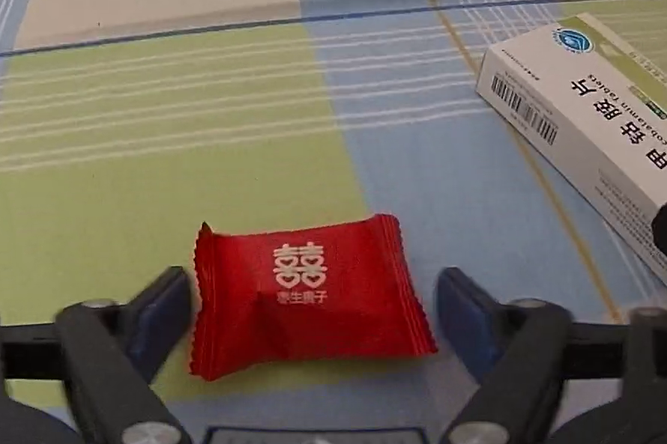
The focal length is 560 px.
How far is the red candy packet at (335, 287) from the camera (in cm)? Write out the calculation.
True size ≈ 5.5 cm
Edges: (200, 303), (411, 279)
Apparent size = √((411 − 200)² + (303 − 279)²) = 212 px
Depth = focal length × true size ÷ apparent size = 560 × 5.5 ÷ 212 = 14.5 cm
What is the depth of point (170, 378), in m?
0.147
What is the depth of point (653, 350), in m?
0.074
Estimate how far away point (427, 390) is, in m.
0.148
